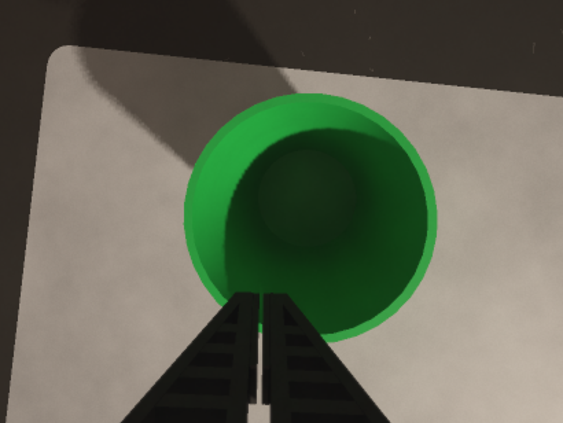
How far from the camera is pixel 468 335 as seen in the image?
260mm

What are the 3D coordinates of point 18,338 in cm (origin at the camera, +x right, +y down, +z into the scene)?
(-16.3, 7.8, 27.6)

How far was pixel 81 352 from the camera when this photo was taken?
0.28 m

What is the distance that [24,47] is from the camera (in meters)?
0.26

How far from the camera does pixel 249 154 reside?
0.649ft

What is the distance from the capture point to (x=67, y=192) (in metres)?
0.27

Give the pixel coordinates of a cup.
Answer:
(312, 212)

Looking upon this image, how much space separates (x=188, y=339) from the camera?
0.885 ft

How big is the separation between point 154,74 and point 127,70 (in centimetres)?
1.7

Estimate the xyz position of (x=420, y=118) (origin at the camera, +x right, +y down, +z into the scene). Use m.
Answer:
(0.075, -0.051, 0.250)

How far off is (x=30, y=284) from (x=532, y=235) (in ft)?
0.94

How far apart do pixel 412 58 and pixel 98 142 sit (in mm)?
186

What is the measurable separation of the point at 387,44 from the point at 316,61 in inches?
1.54

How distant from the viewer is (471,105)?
0.25m

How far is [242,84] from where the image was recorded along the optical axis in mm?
253
